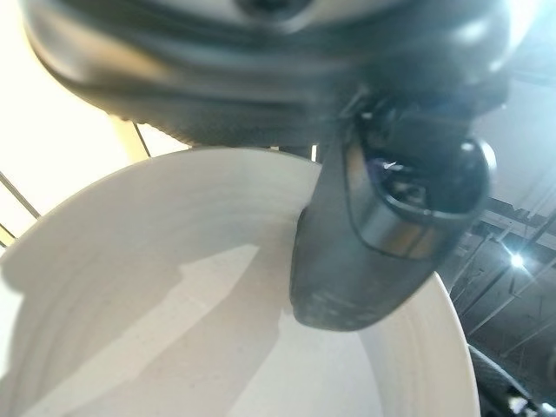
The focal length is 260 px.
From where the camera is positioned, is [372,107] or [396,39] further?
[372,107]

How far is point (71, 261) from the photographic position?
0.098 m

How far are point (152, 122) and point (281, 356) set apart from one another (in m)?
0.103

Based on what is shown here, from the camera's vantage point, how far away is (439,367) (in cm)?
10.6

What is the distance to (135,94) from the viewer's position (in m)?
0.070

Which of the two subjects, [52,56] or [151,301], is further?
[151,301]

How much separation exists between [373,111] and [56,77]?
0.092m

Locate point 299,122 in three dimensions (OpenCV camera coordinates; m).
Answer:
(0.004, -0.038, 0.104)

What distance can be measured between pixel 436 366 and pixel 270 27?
0.453ft

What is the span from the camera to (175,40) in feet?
0.199

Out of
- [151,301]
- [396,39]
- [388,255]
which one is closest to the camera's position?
[396,39]

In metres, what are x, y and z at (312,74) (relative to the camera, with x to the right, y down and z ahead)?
(0.005, -0.036, 0.065)

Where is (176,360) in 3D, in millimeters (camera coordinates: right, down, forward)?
(-47, 58, 110)

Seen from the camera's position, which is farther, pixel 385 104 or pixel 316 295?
pixel 316 295

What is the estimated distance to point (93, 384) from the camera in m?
0.101

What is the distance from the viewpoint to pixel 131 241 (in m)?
0.107

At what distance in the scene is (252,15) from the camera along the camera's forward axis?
8.1cm

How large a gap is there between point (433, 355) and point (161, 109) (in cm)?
13.0

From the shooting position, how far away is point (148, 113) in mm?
75

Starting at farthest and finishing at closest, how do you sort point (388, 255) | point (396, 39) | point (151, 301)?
point (151, 301)
point (388, 255)
point (396, 39)

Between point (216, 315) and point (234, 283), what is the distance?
0.016m

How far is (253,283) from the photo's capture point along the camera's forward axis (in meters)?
0.117

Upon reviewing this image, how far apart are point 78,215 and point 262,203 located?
6.8 centimetres
